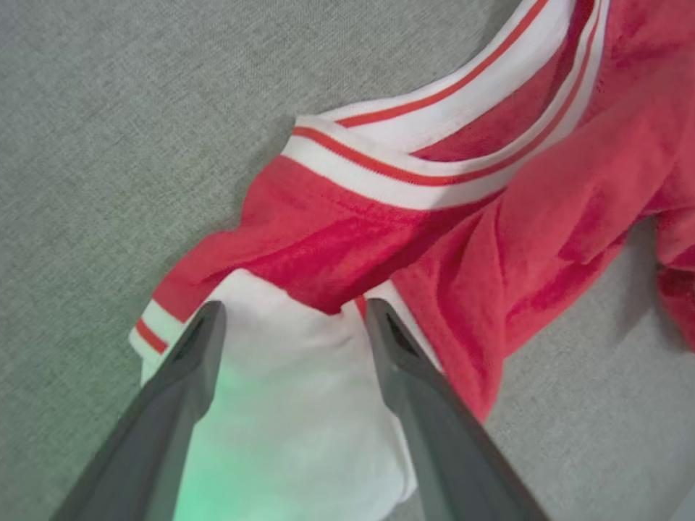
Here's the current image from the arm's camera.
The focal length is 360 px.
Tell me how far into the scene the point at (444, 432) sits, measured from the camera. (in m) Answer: 0.070 meters
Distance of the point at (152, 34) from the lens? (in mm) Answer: 118 millimeters
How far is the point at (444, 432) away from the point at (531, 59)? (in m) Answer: 0.177 meters
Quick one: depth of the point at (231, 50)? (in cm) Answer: 12.9 centimeters
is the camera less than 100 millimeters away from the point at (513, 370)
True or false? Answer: False
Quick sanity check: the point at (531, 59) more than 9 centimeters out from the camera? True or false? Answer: True
